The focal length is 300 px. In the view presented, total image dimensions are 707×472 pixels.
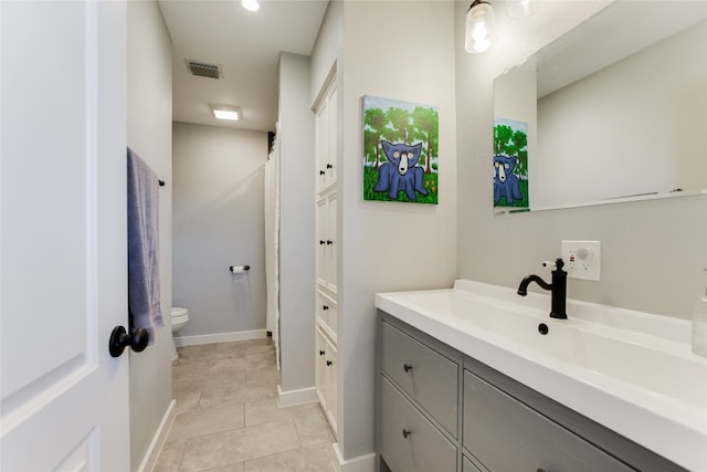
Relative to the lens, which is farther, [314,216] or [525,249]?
[314,216]

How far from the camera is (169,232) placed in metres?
2.05

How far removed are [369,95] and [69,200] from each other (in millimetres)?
1310

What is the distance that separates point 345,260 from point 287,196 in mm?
998

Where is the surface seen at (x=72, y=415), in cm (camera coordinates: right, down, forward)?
(-51, 33, 55)

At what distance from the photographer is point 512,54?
1372 mm

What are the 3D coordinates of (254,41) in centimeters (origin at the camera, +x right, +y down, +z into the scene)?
(-71, -139, 213)

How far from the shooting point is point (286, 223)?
2.28m

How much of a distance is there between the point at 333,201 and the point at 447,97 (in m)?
0.89

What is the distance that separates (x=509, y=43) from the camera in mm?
1383

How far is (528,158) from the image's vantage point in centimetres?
129

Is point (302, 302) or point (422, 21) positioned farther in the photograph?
point (302, 302)

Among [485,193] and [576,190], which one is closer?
[576,190]

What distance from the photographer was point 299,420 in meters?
2.03

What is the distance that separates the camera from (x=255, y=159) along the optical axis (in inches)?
149

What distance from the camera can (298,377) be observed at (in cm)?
227

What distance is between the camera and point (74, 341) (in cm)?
57

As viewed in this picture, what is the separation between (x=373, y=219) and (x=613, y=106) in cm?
100

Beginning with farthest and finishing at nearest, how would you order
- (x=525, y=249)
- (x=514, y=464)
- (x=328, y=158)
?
(x=328, y=158)
(x=525, y=249)
(x=514, y=464)

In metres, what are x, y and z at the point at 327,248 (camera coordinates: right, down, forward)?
(-0.17, 0.08, 1.99)

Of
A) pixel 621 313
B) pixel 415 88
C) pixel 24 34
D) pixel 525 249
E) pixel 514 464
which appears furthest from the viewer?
pixel 415 88

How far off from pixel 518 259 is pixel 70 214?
4.88 feet

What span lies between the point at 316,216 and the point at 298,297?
64 centimetres
